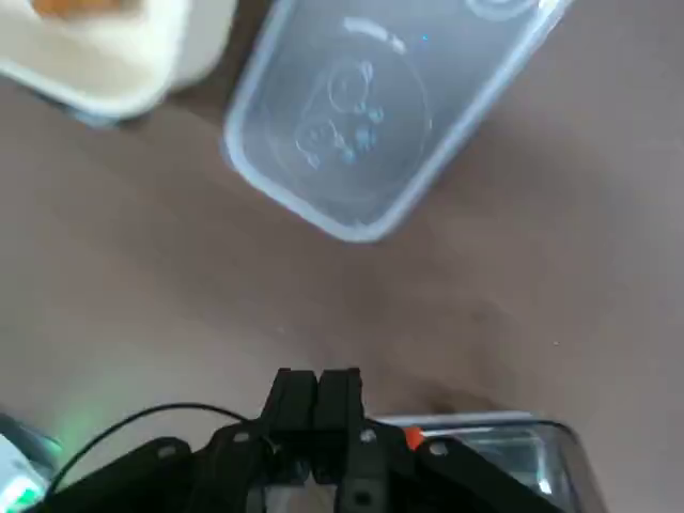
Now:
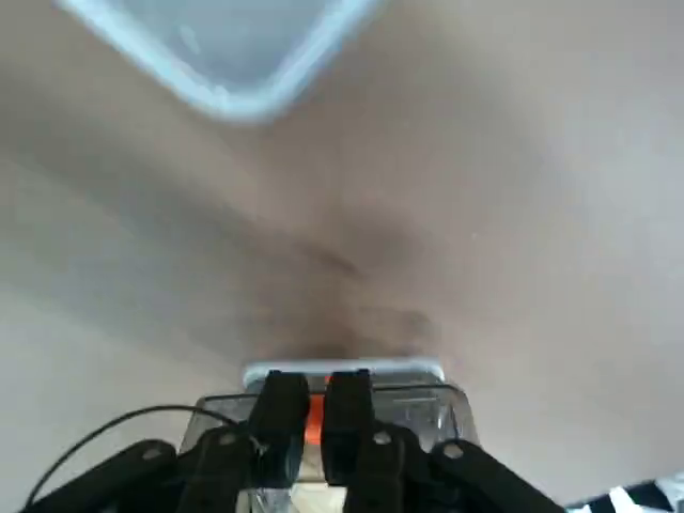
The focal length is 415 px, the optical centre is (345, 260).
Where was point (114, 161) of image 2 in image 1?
[285, 276]
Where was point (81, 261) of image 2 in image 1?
[259, 341]
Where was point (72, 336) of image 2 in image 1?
[248, 396]
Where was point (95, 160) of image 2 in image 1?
[274, 276]
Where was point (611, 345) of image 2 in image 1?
out of view
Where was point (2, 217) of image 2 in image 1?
[216, 315]
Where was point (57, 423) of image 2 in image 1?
hidden
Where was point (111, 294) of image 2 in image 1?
[277, 364]
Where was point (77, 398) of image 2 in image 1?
hidden
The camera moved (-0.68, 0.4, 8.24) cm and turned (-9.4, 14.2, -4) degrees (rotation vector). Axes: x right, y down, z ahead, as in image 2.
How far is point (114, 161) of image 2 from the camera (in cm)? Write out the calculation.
Match in image 1: (285, 276)
Lens distortion: small
Corrected for the turn = (285, 276) rotated by (9.4, -14.2, 4) degrees = (174, 198)
Disparity in x = 174 - 114 = 60 px
Pixels from centre = 174 - 345 = -171 px
Depth = (focal length * move right - pixels from centre * move ahead) / disparity = (415 * (-0.68) - (-171) * 8.24) / 60 = (-282.2 - (-1409.04)) / 60 = 1126.84 / 60 = 18.8 cm
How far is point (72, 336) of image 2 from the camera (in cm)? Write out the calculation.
Match in image 1: (248, 396)
Lens distortion: small
Corrected for the turn = (248, 396) rotated by (9.4, -14.2, 4) degrees = (129, 322)
Disparity in x = 129 - 72 = 57 px
Pixels from centre = 129 - 345 = -216 px
Depth = (focal length * move right - pixels from centre * move ahead) / disparity = (415 * (-0.68) - (-216) * 8.24) / 57 = (-282.2 - (-1779.84)) / 57 = 1497.64 / 57 = 26.3 cm
